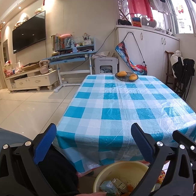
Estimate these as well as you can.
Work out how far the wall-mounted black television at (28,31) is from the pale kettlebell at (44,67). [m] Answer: 1.090 m
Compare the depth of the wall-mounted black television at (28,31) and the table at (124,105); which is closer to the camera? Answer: the table
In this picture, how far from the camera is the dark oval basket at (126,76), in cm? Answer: 55.9 cm
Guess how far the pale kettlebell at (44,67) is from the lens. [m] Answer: 1.336 m
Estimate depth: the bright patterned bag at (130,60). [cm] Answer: 125.1 cm
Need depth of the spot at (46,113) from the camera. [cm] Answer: 95.2 cm
